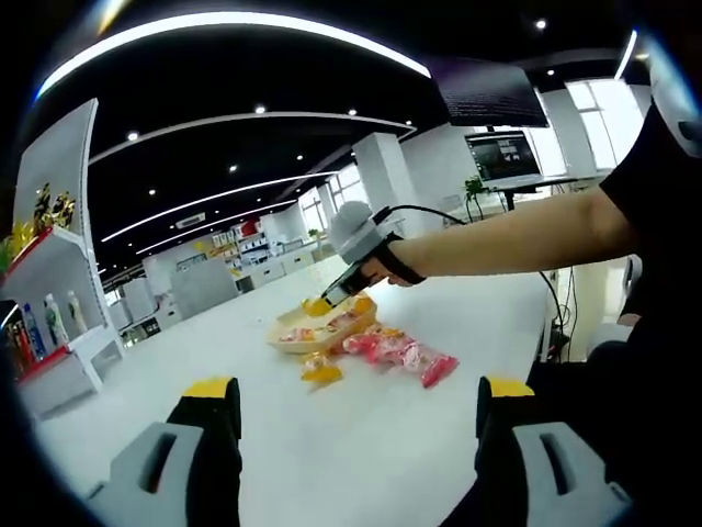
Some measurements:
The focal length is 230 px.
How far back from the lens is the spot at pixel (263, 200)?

Close to 216 in.

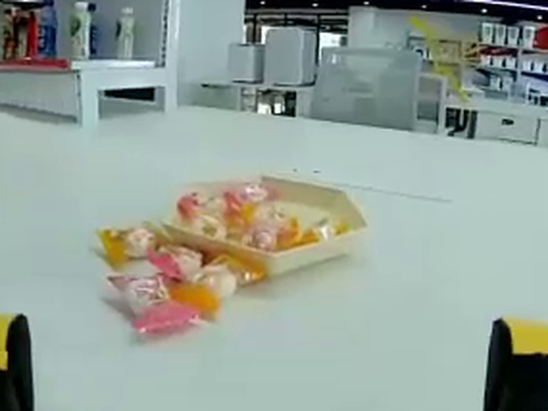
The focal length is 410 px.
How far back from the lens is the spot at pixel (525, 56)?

Close to 188 in.

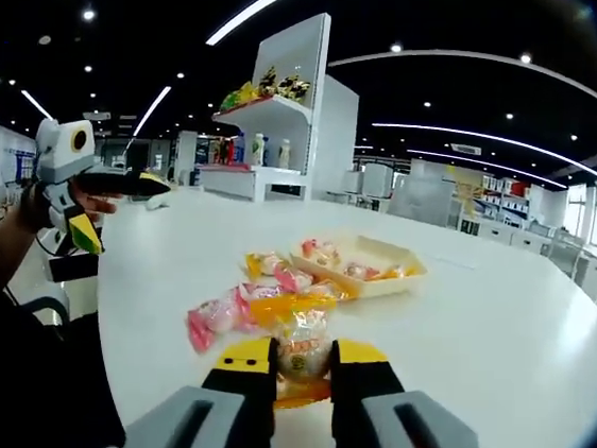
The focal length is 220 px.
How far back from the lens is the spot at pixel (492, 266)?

Close to 16 in.

